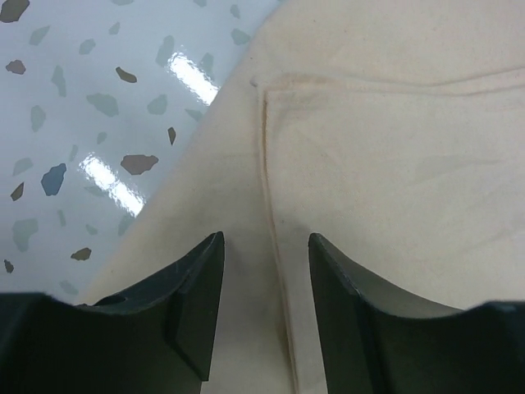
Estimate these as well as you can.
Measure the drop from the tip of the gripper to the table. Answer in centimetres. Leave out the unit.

6

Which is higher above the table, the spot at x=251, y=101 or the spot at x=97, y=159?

spot at x=251, y=101

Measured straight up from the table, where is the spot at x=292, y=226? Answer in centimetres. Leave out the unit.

3

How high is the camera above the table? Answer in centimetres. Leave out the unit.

20

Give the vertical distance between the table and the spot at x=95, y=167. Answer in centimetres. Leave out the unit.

0

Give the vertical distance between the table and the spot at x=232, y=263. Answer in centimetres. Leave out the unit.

3

